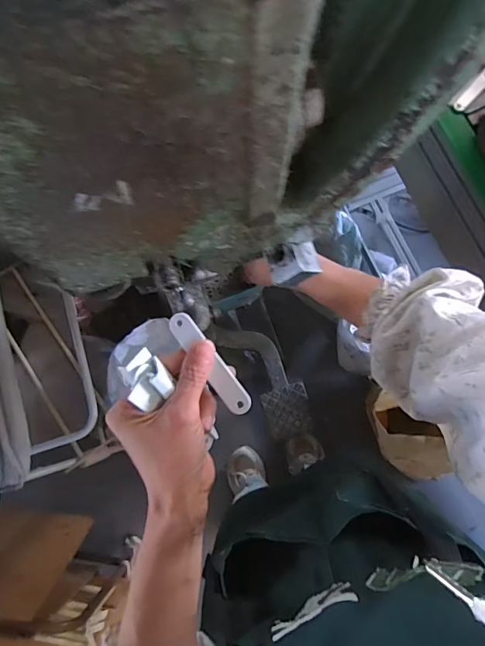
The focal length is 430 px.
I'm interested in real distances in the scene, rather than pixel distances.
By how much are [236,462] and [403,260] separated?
80.3 centimetres

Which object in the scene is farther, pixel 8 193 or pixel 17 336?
pixel 17 336

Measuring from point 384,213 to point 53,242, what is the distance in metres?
1.35

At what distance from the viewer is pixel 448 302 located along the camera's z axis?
1.151 ft

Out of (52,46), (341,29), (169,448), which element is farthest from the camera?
(169,448)

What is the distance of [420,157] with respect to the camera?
2.394 feet

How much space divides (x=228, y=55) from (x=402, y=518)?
45.6cm

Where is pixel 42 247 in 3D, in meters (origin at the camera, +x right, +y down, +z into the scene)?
(-0.066, -0.025, 0.142)

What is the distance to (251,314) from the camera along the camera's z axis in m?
1.34

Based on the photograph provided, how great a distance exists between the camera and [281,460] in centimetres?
127.7

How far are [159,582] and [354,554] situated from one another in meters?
0.20

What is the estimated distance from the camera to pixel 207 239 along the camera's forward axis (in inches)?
6.96

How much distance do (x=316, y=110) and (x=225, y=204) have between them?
44 mm

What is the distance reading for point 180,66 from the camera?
93 mm

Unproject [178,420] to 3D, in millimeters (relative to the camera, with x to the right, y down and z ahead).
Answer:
(-44, 67, 294)

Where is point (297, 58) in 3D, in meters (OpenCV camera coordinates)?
(0.013, -0.064, 0.104)

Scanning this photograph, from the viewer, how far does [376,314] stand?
14.86 inches

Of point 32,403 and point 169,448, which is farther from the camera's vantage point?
point 32,403

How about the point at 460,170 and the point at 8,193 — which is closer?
the point at 8,193

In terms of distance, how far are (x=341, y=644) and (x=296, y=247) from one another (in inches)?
7.92

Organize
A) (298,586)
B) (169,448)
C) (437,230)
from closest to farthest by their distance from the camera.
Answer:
(169,448) → (298,586) → (437,230)

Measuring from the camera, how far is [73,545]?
96.3 centimetres

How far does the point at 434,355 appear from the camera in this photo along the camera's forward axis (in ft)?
1.10
